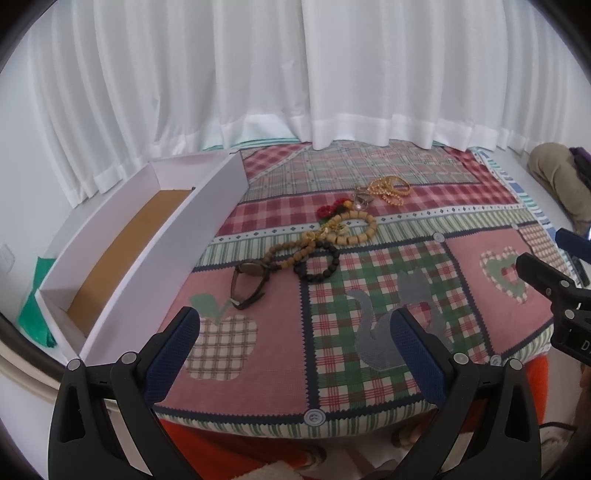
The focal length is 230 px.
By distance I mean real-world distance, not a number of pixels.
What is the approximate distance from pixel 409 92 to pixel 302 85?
0.324m

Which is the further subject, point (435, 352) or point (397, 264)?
point (397, 264)

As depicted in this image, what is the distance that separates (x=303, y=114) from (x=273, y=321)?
57.9cm

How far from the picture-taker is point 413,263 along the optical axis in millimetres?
320

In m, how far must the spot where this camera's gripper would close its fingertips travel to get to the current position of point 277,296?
0.188

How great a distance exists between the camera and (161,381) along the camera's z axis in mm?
62

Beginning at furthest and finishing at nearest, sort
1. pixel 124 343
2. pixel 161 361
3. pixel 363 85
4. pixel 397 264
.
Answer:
1. pixel 363 85
2. pixel 397 264
3. pixel 124 343
4. pixel 161 361

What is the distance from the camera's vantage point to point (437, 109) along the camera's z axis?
0.484 meters

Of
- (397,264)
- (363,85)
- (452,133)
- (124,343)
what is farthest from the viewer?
(452,133)

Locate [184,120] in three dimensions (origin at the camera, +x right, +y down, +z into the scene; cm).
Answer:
(-35.3, -40.1, 59.7)

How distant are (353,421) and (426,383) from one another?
19.0 cm

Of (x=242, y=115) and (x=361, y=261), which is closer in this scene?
(x=361, y=261)

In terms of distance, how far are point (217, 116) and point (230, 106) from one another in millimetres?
66

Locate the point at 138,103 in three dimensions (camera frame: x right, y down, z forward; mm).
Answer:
(-531, -483, 532)

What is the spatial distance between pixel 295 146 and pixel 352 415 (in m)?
0.663

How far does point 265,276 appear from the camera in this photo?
0.329m

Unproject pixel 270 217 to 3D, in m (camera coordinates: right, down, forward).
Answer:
(-0.044, -0.052, 0.432)

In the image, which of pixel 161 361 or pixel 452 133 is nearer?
pixel 161 361

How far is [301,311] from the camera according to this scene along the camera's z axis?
0.293 m

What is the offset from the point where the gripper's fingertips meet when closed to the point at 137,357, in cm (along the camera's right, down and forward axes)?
(-5.7, 0.6, -7.0)

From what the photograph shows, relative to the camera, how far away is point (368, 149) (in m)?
0.575

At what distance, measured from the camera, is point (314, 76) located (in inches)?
18.20

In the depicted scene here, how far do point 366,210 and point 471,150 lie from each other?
1.831 feet

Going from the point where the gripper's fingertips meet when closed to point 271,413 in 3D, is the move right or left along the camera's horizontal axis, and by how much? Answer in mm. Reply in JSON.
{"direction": "left", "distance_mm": 24}

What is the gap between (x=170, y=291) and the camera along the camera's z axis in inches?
12.37

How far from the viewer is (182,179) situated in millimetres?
533

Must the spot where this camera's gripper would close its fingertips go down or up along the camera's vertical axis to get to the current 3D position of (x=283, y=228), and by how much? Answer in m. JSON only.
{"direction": "up", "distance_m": 0.064}
